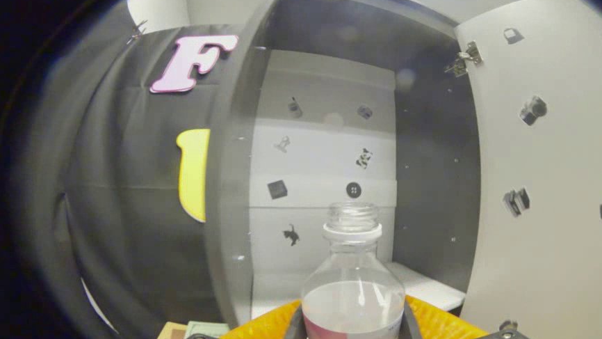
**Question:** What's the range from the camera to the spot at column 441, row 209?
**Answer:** I'd say 365 millimetres.

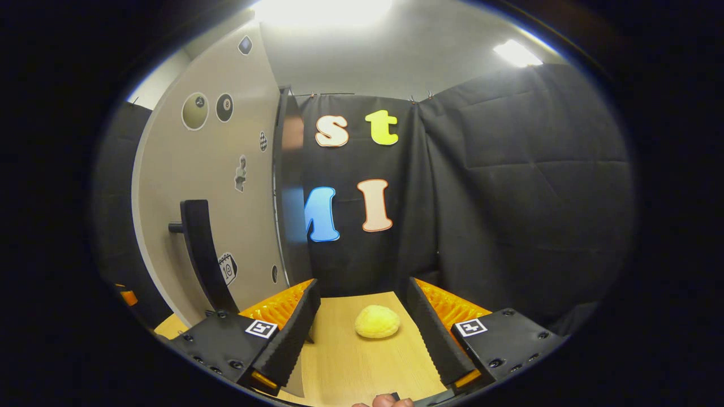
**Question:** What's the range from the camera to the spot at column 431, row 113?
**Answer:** I'd say 907 millimetres.

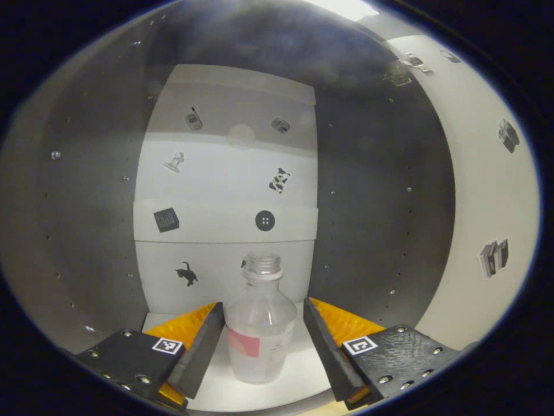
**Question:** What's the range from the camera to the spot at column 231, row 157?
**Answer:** I'd say 324 millimetres.

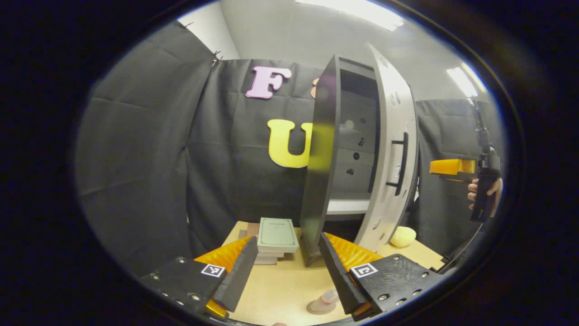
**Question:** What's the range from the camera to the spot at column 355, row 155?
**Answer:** I'd say 730 millimetres.

